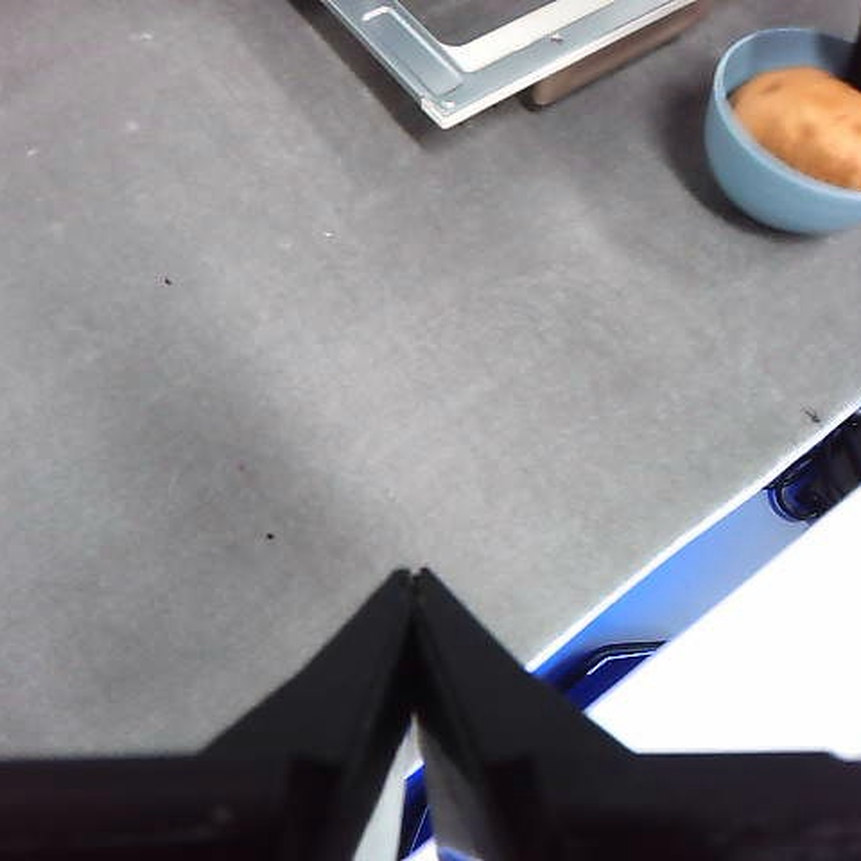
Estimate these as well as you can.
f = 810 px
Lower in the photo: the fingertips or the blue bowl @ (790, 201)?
the fingertips
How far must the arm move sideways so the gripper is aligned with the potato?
201mm to the right
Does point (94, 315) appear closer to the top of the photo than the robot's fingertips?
yes
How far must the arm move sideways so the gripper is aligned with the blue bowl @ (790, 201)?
187mm to the right
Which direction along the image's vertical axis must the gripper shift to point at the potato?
up
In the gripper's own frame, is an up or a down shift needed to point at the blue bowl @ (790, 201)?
up
